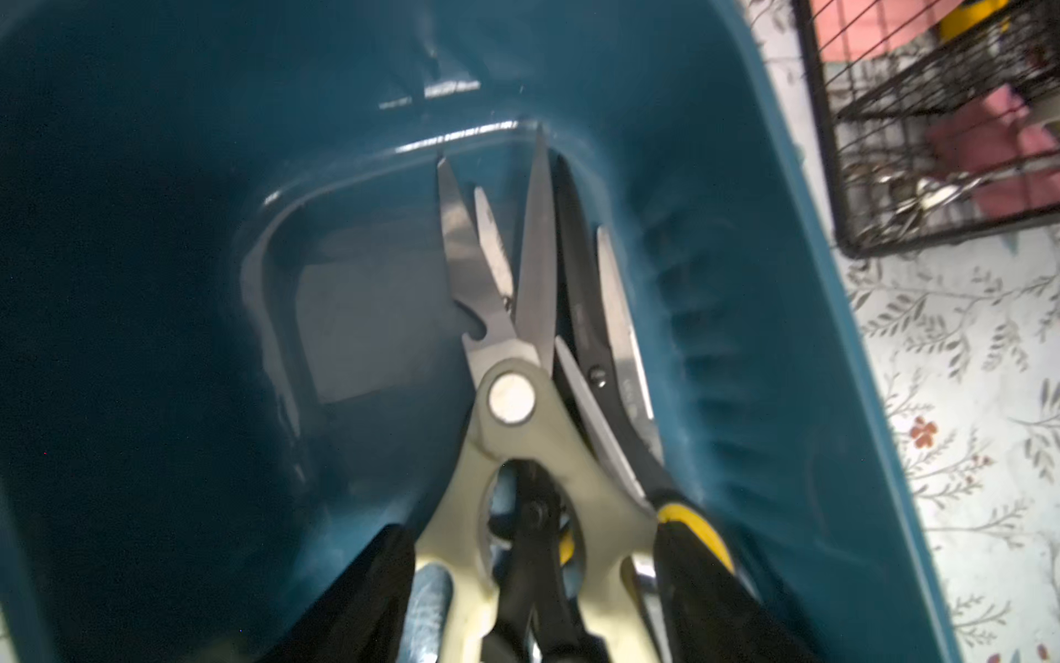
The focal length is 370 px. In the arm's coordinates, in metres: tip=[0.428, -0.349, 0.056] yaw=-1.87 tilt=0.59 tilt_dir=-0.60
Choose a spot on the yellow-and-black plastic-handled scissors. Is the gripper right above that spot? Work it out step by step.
Yellow-and-black plastic-handled scissors: at (638, 471)
Where the gripper would land: (520, 518)
Offset right in the image ≈ 0.035 m
Offset up in the image ≈ 0.012 m
Image right, in the arm's axes = (cos(yaw), sin(yaw)) = (cos(-1.87), sin(-1.87)) = (-0.295, -0.956)
Image up, in the arm's axes = (-sin(yaw), cos(yaw)) = (0.956, -0.295)
Move = offset right × image right + offset up × image up = 0.035 × (-0.295, -0.956) + 0.012 × (0.956, -0.295) = (0.001, -0.037) m
Target = tip + move = (0.428, -0.349) + (0.001, -0.037) = (0.429, -0.386) m
Length of the move = √(0.001² + (-0.037)²) = 0.037 m
Lined up (within 0.02 m)? 0.037 ≥ 0.02, so no
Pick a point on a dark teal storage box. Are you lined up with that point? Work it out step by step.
Dark teal storage box: at (237, 388)
Where the gripper would land: (520, 518)
Offset right in the image ≈ -0.084 m
Offset up in the image ≈ 0.036 m
Image right, in the arm's axes = (cos(yaw), sin(yaw)) = (cos(-1.87), sin(-1.87)) = (-0.295, -0.956)
Image up, in the arm's axes = (-sin(yaw), cos(yaw)) = (0.956, -0.295)
Move = offset right × image right + offset up × image up = -0.084 × (-0.295, -0.956) + 0.036 × (0.956, -0.295) = (0.059, 0.070) m
Target = tip + move = (0.428, -0.349) + (0.059, 0.070) = (0.487, -0.279) m
Length of the move = √(0.059² + 0.070²) = 0.092 m
Lined up (within 0.02 m)? 0.092 ≥ 0.02, so no
